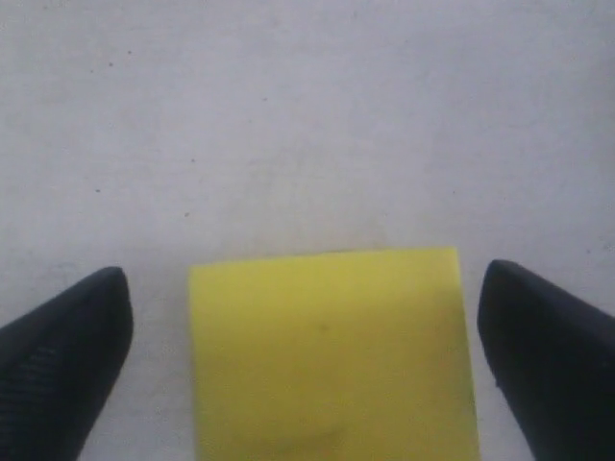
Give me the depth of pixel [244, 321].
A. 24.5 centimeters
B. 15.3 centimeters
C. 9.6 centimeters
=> C
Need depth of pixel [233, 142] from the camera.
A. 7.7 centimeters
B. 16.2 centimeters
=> B
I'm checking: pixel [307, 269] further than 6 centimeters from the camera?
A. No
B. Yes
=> B
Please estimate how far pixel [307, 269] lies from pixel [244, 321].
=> 1.6 centimeters
